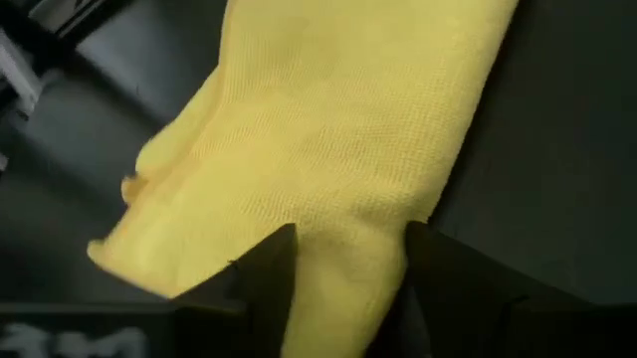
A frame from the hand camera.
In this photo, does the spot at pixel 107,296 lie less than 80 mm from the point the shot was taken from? nope
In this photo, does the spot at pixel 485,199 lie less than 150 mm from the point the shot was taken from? yep
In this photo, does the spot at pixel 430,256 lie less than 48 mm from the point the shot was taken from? nope
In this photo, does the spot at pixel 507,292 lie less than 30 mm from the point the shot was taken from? nope
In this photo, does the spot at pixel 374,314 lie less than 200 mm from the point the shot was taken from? yep
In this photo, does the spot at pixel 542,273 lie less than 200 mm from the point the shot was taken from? yep
